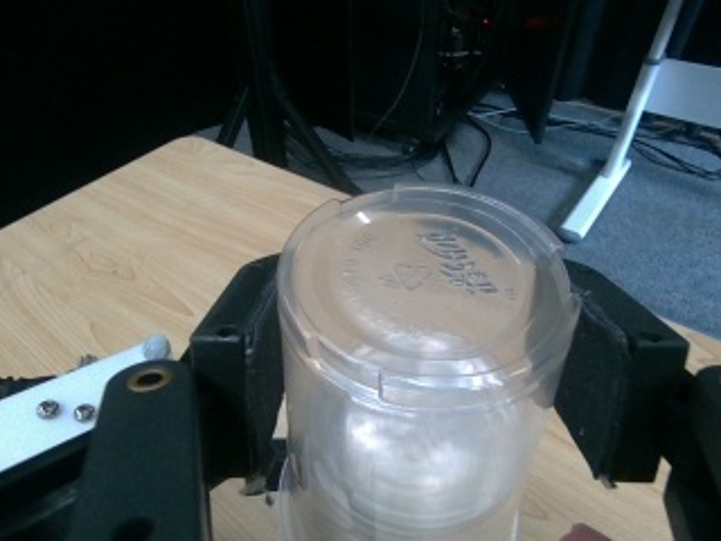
Camera-wise, the spot at pixel 179,253 or the spot at pixel 323,122, which is closer? -> spot at pixel 179,253
nearer the camera? the spot at pixel 496,361 or the spot at pixel 690,25 -> spot at pixel 496,361
Compared to the spot at pixel 404,314, how much farther from the lens is the spot at pixel 582,134? Measure in cm. -> 174.5
Determine whether the spot at pixel 206,307 is located at a distance greater than 90 centimetres from the camera. -> no
How far is the spot at pixel 404,314 from the spot at pixel 496,361? Measure in cm. -> 1.6
